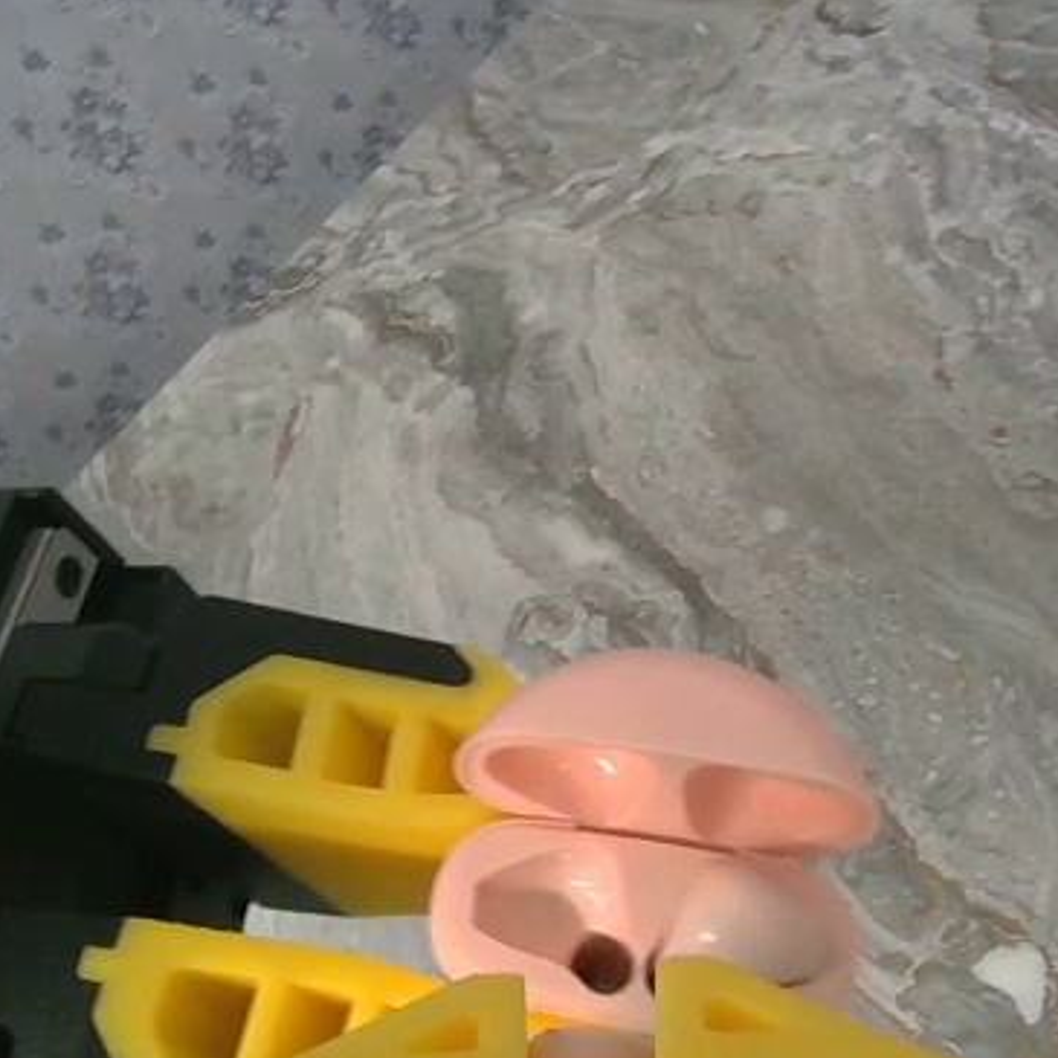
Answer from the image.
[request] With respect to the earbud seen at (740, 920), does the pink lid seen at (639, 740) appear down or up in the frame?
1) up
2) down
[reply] 1)
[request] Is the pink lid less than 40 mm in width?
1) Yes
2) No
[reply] 1)
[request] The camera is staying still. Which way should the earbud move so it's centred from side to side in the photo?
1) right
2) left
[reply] 2)
